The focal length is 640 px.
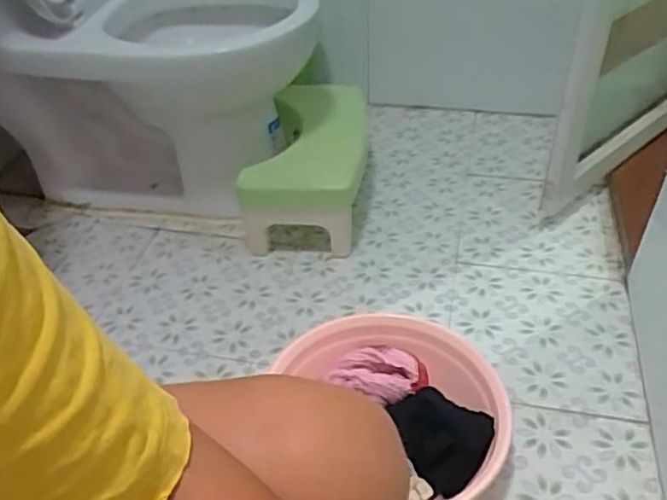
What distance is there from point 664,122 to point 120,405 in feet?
4.677

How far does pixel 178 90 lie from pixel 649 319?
3.194 ft

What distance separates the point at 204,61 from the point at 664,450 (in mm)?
1060

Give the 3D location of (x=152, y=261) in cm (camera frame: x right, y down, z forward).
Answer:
(-37.2, 2.4, 132.0)

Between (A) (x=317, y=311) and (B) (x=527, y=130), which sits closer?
(A) (x=317, y=311)

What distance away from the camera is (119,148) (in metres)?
1.475

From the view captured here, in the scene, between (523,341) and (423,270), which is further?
(423,270)

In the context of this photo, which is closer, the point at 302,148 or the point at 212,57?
the point at 212,57

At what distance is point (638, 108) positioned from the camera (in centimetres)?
129.7

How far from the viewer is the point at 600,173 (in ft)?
4.321

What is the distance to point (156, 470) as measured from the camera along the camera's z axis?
279mm

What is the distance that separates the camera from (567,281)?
3.816ft

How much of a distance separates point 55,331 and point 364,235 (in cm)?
111.1

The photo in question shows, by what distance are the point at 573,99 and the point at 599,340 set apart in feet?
1.323

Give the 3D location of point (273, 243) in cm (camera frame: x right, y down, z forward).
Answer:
(-12.7, -1.4, 137.0)

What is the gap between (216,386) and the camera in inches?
15.75

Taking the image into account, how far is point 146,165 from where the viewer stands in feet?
4.821

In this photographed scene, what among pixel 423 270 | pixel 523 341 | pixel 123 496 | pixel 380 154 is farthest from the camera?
pixel 380 154

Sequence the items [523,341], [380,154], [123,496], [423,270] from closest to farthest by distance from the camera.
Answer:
1. [123,496]
2. [523,341]
3. [423,270]
4. [380,154]

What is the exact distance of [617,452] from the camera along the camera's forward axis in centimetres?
89.0

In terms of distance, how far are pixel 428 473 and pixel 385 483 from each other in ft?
1.505

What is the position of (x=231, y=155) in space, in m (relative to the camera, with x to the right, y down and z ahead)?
(-0.212, -0.195, 1.327)

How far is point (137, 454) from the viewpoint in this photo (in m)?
0.267
